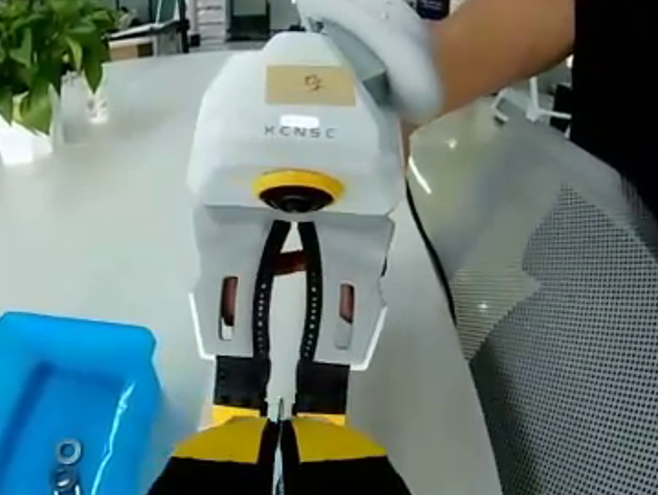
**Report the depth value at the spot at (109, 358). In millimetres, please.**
213 millimetres

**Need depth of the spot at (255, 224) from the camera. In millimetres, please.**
158 millimetres

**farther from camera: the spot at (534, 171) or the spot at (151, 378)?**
the spot at (534, 171)

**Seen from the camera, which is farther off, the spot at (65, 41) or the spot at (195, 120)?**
the spot at (195, 120)

